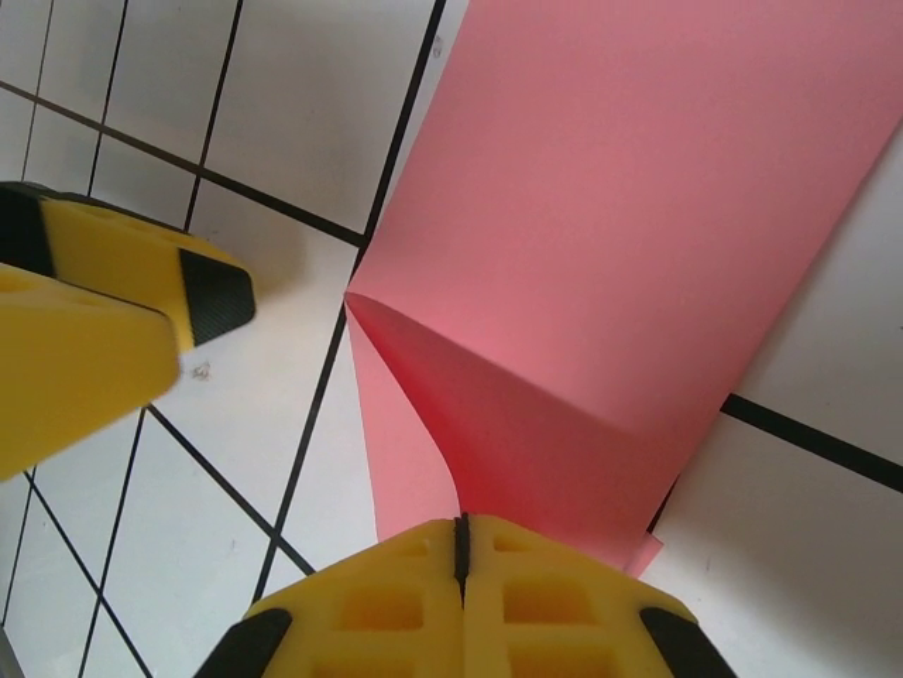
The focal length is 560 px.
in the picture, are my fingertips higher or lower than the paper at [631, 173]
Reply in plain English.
In the picture, the fingertips appear lower than the paper at [631, 173].
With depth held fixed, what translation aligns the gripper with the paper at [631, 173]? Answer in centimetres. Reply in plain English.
About 4 cm to the right and 5 cm up.
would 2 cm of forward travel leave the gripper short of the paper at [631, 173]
yes
